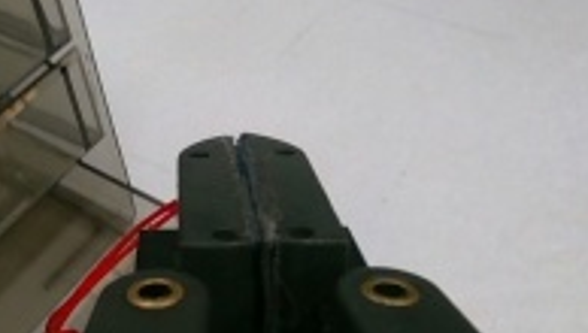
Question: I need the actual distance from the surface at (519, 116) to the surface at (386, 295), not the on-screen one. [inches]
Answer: around 7.0 inches

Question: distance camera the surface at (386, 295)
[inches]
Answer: around 3.2 inches

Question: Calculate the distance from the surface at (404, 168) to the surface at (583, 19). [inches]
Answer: around 4.3 inches

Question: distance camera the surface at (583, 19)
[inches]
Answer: around 11.0 inches

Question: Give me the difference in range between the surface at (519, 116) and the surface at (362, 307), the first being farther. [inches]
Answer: around 6.6 inches

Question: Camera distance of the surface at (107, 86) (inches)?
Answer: around 9.9 inches

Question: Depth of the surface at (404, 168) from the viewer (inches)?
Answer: around 8.8 inches

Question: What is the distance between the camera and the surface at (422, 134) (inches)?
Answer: around 9.3 inches

